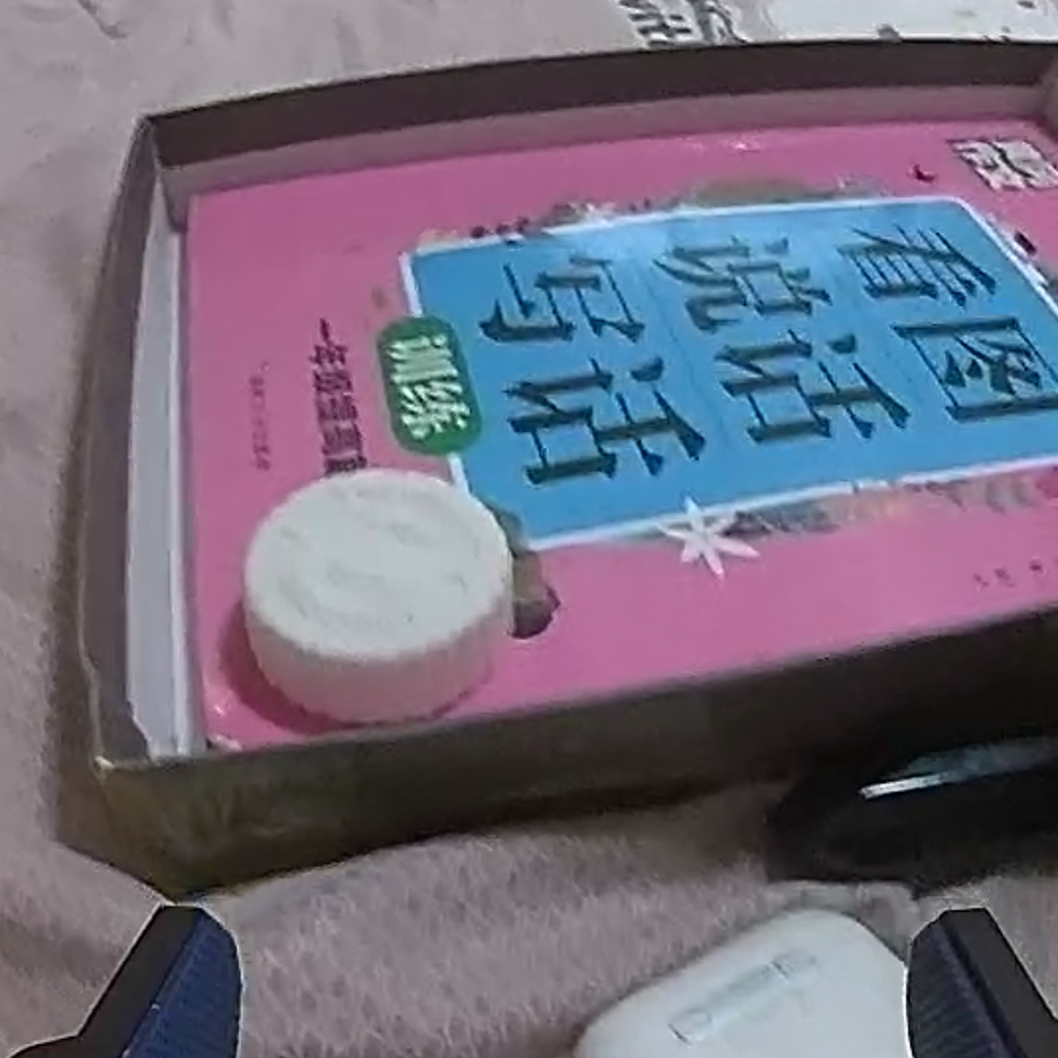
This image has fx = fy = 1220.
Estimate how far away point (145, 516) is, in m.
0.239
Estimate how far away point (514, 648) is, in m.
0.228
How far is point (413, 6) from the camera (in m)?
0.432
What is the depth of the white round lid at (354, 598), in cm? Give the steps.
Physical span: about 4.9 cm
Edges: (241, 598), (514, 598)
Apparent span = 514 - 241 = 273 px
Distance from the camera = focal length * physical span / apparent span = 1220 * 4.9 / 273 = 21.9 cm
